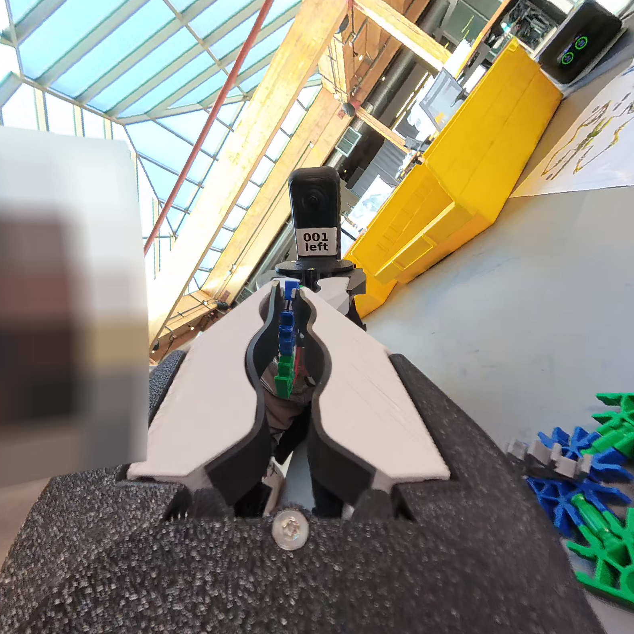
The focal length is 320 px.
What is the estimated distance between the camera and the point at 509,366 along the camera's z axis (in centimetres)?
19.5

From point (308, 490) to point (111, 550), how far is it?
308 millimetres

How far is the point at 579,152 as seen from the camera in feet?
1.022

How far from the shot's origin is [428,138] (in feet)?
12.941

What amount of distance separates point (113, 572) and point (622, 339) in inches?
7.44

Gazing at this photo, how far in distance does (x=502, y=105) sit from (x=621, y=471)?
0.461 metres

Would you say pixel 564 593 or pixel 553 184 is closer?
pixel 564 593

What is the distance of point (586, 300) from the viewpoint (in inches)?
7.09

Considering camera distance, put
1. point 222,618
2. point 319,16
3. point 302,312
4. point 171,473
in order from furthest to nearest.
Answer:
point 319,16 > point 302,312 > point 171,473 > point 222,618

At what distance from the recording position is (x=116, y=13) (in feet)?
13.608

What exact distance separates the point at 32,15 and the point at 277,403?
229.25 inches

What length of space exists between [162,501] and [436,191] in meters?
0.672

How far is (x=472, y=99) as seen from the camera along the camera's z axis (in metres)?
0.414

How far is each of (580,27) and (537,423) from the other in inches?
23.14

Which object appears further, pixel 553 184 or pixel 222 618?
pixel 553 184

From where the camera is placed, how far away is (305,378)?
1.275 ft

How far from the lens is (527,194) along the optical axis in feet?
1.152

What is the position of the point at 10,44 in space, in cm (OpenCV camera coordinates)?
(-359.9, -317.0, 353.5)

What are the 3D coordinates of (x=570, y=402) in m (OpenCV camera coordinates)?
(0.106, 0.037, 0.147)

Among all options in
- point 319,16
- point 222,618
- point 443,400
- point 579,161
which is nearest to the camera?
point 222,618

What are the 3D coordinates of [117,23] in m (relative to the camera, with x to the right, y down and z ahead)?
(-2.704, -3.931, 4.204)

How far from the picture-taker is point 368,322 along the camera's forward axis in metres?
0.603

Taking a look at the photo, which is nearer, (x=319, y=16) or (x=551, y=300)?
(x=551, y=300)
